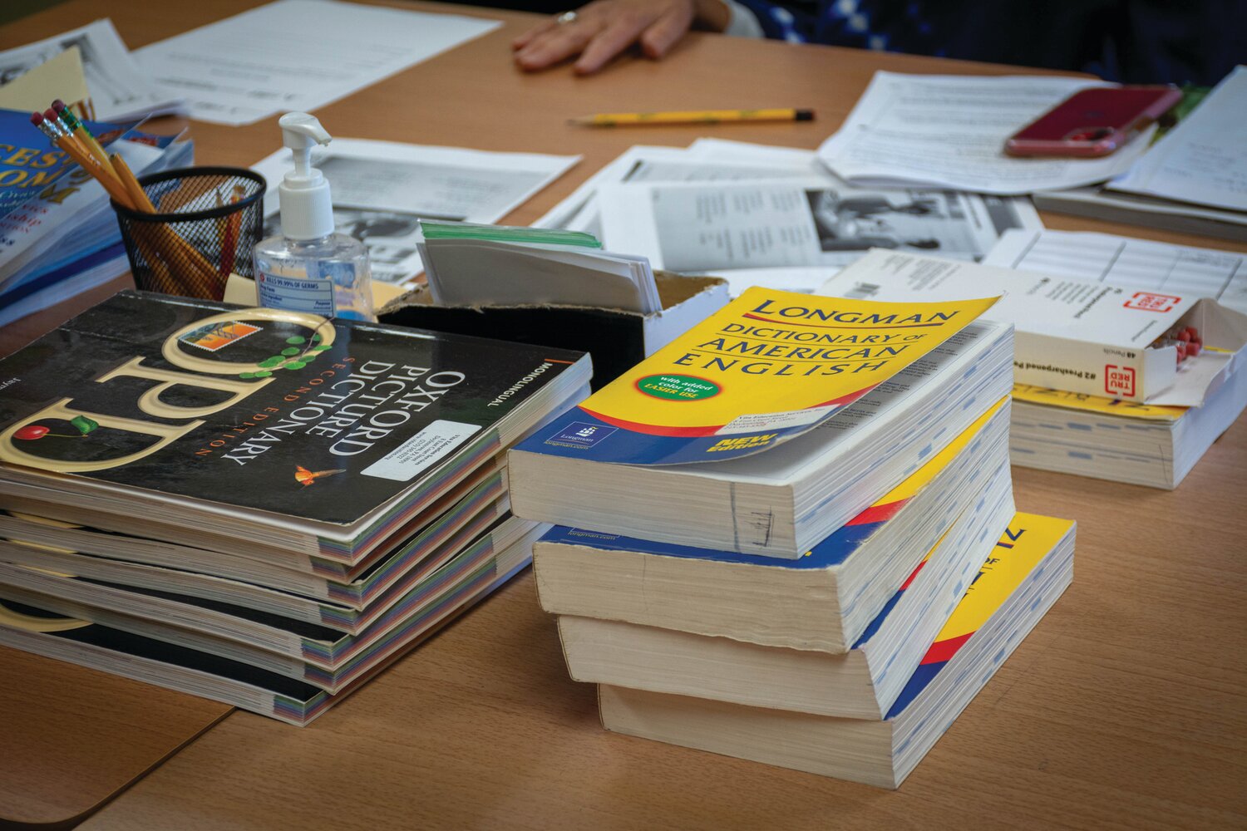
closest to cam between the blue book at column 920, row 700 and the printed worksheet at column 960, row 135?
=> the blue book
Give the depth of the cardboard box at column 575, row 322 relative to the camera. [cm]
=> 85.3 cm
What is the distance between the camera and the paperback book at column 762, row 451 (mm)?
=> 697 mm
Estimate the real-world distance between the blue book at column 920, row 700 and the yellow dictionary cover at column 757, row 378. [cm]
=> 14.7 cm
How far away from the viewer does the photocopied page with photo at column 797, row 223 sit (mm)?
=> 1228 mm
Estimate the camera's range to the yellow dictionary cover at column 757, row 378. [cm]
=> 75.0 cm
